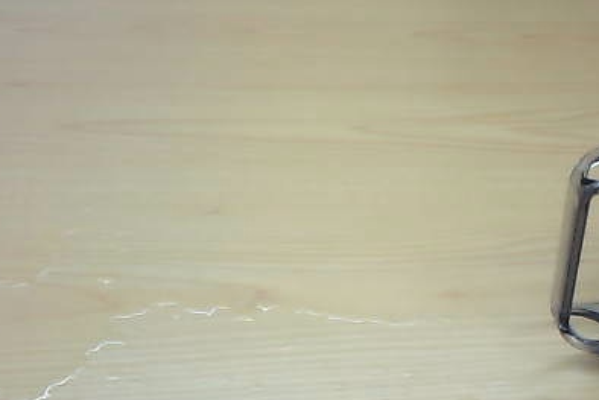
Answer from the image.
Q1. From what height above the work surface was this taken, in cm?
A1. roughly 20.6 centimeters

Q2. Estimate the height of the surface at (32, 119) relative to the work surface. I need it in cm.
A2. roughly 0.0 centimeters

